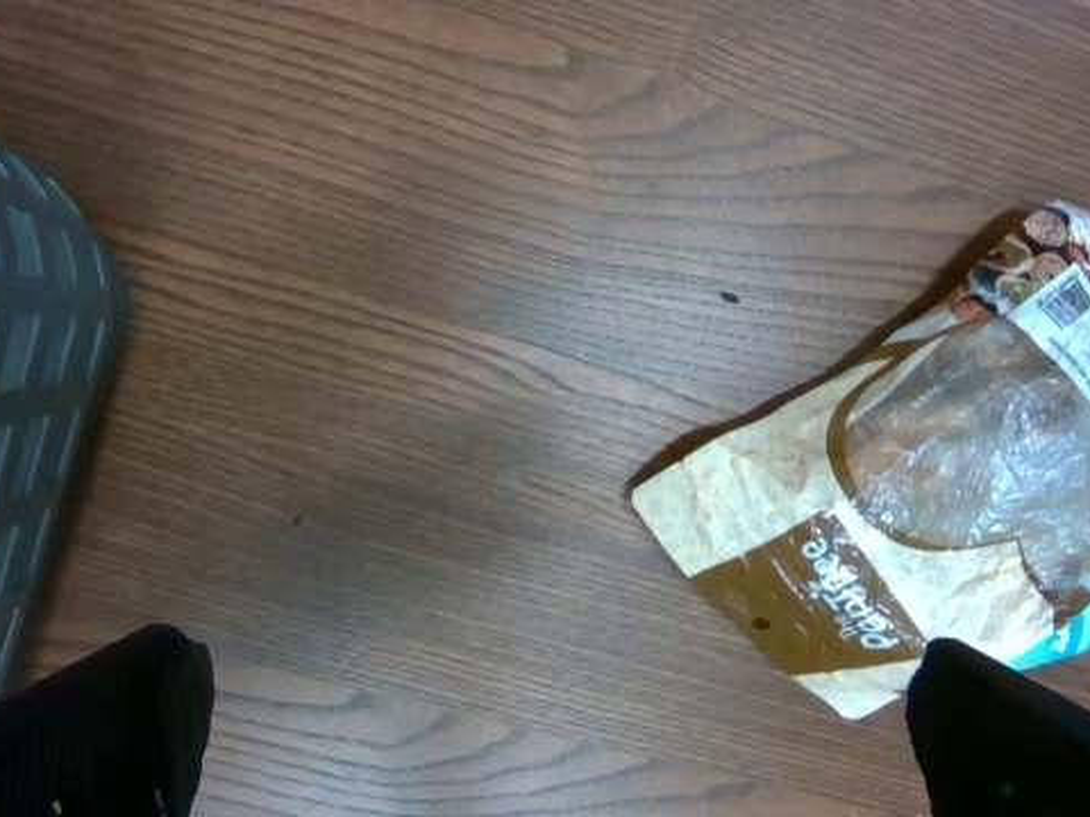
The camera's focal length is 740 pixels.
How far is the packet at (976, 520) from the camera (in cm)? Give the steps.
Physical span ≈ 14.8 cm
Edges: (864, 357), (1069, 654)
Span in pixels = √((1069 - 864)² + (654 - 357)²) = 361 px
Distance from the camera = focal length × physical span / span in pixels = 740 × 14.8 / 361 = 30.3 cm
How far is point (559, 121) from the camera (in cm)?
30.4
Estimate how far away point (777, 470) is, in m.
0.293
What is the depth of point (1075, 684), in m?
0.346
